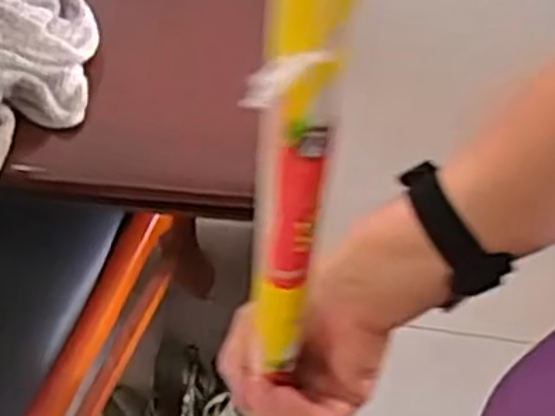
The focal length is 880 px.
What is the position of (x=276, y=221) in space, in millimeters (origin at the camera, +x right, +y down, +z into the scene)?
(-1, 5, 363)

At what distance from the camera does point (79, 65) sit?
65.8cm

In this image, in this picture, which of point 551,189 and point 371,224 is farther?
point 371,224

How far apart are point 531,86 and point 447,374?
32.90 inches

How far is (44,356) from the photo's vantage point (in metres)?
1.091

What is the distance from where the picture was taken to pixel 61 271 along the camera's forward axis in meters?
1.079

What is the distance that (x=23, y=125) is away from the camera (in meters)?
0.661

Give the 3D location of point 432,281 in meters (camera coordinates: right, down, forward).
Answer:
(0.081, 0.039, 0.469)

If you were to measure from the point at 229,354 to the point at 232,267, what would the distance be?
84.5 centimetres

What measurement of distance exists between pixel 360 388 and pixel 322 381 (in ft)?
0.075

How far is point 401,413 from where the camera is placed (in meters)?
1.252

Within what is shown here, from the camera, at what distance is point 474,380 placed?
4.024 feet

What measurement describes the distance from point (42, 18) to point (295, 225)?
0.365 metres

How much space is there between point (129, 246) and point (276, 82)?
0.794 metres

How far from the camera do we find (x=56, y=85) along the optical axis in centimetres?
64.8

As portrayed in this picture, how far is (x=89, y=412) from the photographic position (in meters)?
1.111

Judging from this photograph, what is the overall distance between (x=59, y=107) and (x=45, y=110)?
11mm

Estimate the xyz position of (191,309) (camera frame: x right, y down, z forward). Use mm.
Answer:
(-140, 165, 1417)

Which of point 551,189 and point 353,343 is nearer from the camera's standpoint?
point 551,189

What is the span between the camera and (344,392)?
0.509 metres
